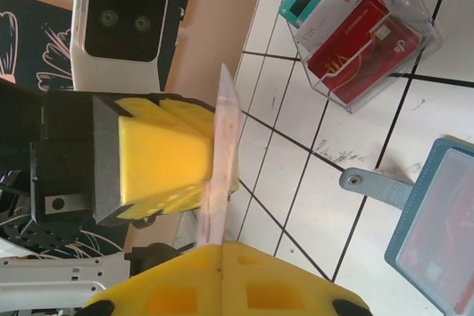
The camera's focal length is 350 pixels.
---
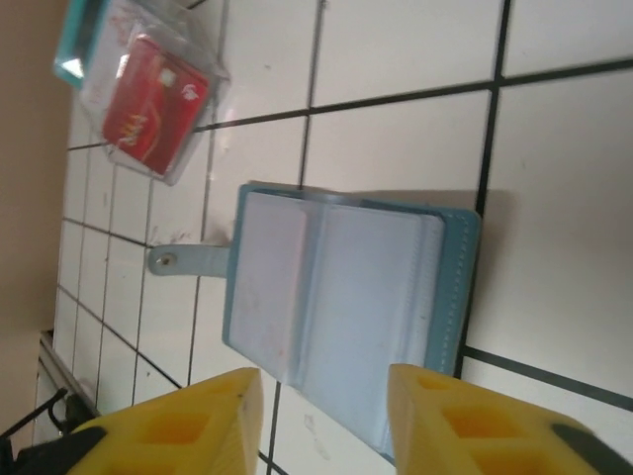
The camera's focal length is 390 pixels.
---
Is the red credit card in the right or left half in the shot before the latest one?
right
